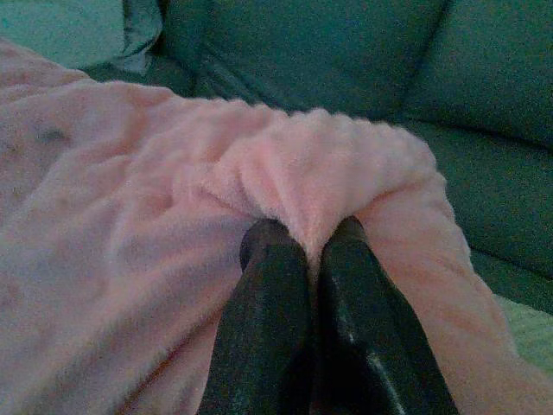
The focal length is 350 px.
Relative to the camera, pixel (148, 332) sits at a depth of eighty-five millimetres.
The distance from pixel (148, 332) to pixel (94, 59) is seven hundred ninety-six millimetres.
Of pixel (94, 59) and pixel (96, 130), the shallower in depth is pixel (96, 130).
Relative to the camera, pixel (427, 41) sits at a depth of six hundred fifty-five millimetres.
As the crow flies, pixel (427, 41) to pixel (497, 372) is seven hundred thirteen millimetres.
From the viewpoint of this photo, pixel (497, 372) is seventy-eight millimetres away.
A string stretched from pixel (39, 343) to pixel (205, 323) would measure forty millimetres.
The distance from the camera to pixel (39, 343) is eighty-four millimetres.
